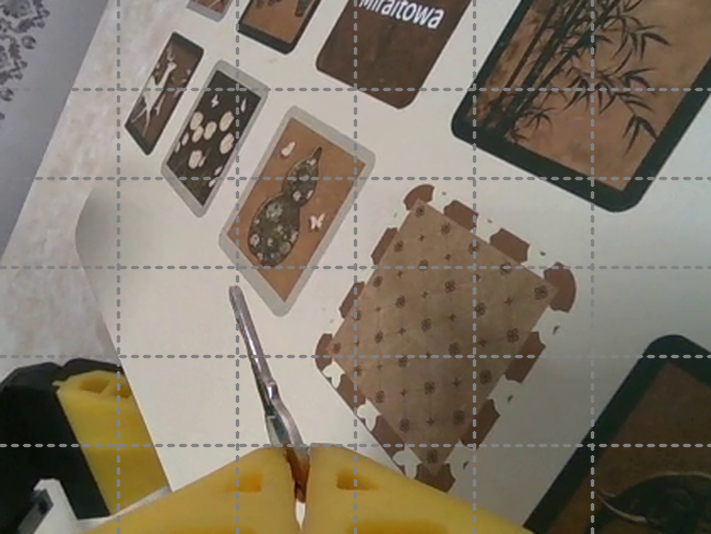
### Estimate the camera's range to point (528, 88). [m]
Around 0.108 m.

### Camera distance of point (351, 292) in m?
Around 0.123 m.

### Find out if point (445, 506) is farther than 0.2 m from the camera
No.

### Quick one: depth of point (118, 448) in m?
Around 0.241 m.

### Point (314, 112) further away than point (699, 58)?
Yes.

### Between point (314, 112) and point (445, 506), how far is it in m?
Around 0.098 m.

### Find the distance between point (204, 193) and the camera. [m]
Around 0.175 m.

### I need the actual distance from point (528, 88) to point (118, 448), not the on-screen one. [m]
Around 0.201 m.

